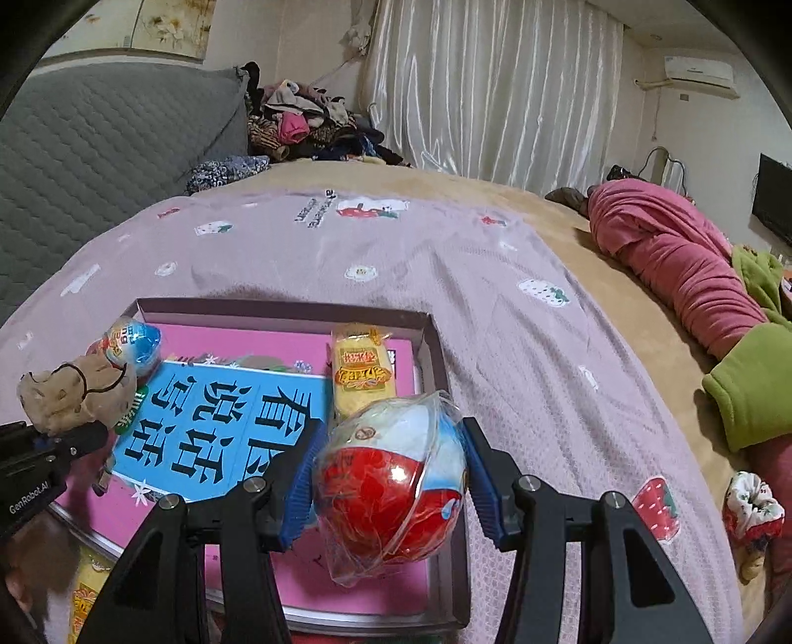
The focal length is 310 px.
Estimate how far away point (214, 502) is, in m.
0.066
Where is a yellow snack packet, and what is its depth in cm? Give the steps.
Pixel: (364, 379)
Endpoints: (333, 372), (390, 368)
Size in the image = sqrt((390 - 333)^2 + (372 - 368)^2) = 57 px
True size: about 3.8 cm
Distance = focal length * true size / size in the image = 310 * 3.8 / 57 = 20.7 cm
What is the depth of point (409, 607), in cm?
11.0
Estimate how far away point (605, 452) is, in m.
0.183
